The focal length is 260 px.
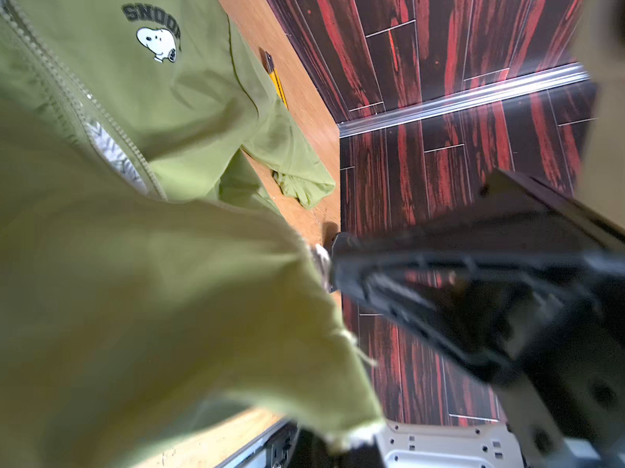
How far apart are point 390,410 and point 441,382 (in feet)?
0.502

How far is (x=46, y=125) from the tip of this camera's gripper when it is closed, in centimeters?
25.0

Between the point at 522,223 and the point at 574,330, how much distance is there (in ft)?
0.119

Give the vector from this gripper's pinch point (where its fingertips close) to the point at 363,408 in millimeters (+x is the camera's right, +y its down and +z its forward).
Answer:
(8, -5, -18)

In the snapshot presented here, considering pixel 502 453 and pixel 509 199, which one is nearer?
pixel 509 199

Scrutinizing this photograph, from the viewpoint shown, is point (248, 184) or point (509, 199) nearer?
point (509, 199)

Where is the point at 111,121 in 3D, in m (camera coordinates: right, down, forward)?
(-0.158, -0.083, 0.223)

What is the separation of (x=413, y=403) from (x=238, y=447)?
50.6 centimetres

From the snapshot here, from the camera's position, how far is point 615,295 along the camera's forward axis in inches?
2.73

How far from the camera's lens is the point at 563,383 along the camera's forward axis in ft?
0.271

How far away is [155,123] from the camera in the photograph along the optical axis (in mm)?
270

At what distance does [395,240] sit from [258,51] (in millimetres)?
498

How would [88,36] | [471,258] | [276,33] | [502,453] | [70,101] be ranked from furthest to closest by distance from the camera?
[276,33]
[502,453]
[88,36]
[70,101]
[471,258]

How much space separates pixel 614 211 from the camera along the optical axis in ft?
0.281

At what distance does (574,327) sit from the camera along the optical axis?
7.8 cm

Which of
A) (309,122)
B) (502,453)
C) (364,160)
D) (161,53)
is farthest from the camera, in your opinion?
(364,160)

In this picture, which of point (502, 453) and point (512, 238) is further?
point (502, 453)

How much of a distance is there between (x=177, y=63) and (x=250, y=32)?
24.4 centimetres

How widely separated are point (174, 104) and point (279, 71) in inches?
12.87

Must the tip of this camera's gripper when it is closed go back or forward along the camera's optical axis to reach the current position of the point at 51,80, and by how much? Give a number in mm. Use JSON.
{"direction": "forward", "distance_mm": 106}

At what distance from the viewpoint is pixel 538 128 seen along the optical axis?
0.669m

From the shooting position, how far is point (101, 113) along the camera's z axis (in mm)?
218

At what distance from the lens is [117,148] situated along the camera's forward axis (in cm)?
22.4

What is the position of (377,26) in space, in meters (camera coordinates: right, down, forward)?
(0.146, -0.431, 0.582)

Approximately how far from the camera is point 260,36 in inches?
19.15

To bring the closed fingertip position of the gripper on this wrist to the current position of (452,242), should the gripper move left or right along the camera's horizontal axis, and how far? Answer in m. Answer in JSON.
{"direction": "right", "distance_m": 0.042}

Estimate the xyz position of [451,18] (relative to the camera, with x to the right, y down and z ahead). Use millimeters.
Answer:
(302, -436, 553)
